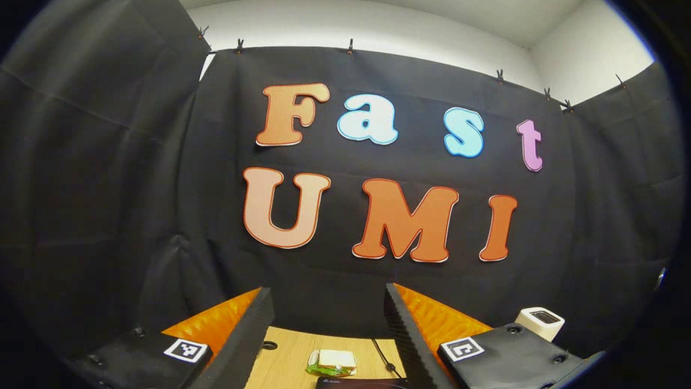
How far does point (224, 90) lie from the point of view of this shot (metres)? Just the number.
0.838
How far does point (361, 169) lie from the point of view of this shot (metres)? Just the number.
0.818
How far does point (415, 270) lie from the point of view of this shot (metres)? Just the number.
0.777
How far does point (152, 138) lie from the point of view of this shot (metres)? Just the number.
0.575
How far does point (248, 78) lie from the point of view of this shot (metres)? Just the number.
0.877
How far does point (279, 187) lie from the point of view of this shot (metres)? Just the number.
0.811
What depth does the camera see point (481, 230) at (metres)? Just the number.
0.794
